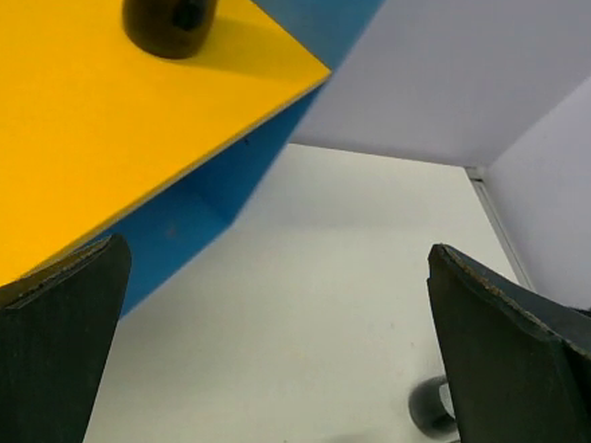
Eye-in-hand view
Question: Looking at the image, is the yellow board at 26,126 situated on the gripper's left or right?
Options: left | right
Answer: left

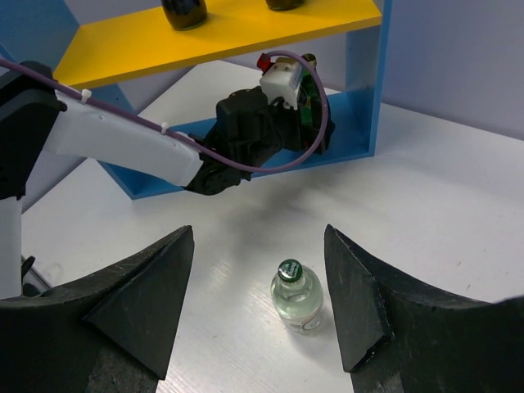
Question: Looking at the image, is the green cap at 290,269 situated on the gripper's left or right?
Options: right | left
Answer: right

